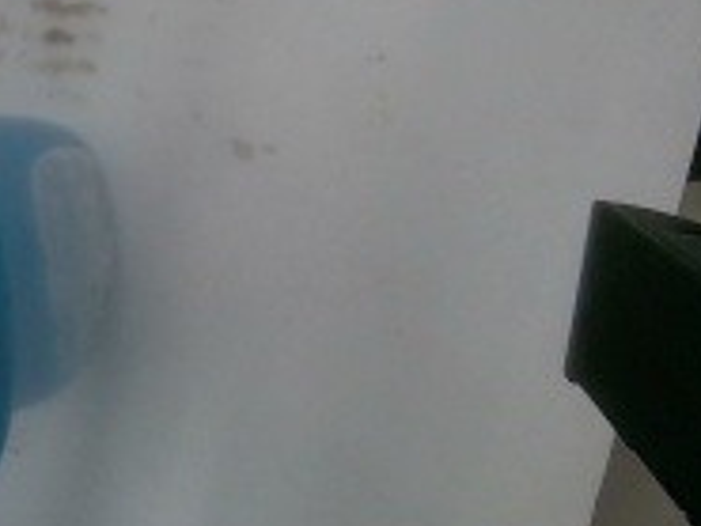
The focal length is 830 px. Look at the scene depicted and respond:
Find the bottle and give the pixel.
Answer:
(20, 236)

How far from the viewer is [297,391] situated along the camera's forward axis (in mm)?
316

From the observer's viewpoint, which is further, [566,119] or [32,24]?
[566,119]

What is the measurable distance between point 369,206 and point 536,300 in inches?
2.82

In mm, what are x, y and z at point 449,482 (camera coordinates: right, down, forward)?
(35, 83, 329)

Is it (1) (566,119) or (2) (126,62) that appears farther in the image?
(1) (566,119)

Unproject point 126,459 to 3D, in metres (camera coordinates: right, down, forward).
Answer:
(-0.086, 0.076, 0.309)

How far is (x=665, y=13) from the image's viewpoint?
0.319 metres

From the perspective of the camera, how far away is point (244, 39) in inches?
11.68

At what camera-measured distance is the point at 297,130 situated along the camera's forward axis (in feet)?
0.996

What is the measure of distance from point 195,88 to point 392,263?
0.320 ft

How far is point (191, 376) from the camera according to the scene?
309 millimetres

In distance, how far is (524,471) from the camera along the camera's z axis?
0.333m

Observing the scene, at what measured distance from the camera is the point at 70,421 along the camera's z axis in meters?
0.304

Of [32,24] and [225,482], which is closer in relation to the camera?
[32,24]

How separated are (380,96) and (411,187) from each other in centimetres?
3.5

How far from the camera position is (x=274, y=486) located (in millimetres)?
319

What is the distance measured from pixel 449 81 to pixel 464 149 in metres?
0.026
